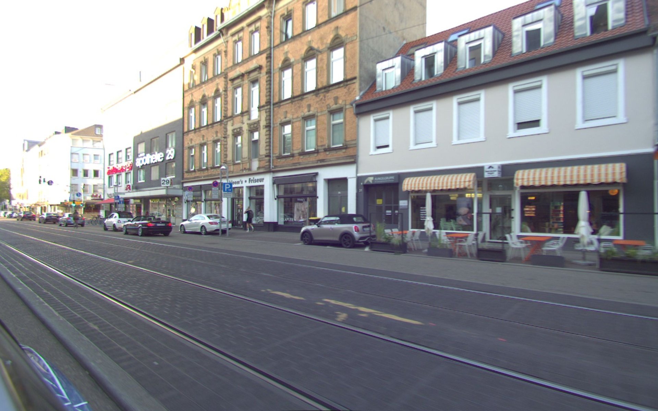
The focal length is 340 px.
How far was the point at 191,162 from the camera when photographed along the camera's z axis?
1307 inches

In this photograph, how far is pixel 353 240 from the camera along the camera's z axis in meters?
14.4

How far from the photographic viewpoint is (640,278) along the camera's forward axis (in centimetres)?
793

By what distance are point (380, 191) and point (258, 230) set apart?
9689 mm

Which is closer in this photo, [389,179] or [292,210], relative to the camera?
[389,179]

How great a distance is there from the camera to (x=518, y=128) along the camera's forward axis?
1420 centimetres

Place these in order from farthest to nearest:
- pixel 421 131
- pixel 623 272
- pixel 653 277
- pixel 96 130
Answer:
pixel 96 130
pixel 421 131
pixel 623 272
pixel 653 277

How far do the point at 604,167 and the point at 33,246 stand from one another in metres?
22.0

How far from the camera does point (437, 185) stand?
15.7 m

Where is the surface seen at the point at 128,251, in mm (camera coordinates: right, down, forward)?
(-7019, 1637, 12291)

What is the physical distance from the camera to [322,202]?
2120 cm

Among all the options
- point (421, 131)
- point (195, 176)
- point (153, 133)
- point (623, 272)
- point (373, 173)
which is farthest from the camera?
point (153, 133)

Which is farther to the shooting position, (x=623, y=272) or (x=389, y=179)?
(x=389, y=179)

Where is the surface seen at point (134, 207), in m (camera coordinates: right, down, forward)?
(-23.25, 0.41, 41.89)

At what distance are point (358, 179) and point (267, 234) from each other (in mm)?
7728

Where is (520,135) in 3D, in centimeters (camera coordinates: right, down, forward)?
(803, -275, 1401)

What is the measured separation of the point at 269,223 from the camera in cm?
2426

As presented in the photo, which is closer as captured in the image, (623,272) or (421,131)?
(623,272)

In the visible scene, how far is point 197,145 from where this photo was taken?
31736 mm

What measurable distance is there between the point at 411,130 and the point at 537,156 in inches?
226

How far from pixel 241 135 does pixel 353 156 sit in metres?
11.1

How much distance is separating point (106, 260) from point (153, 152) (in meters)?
32.1

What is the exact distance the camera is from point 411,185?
16620 mm
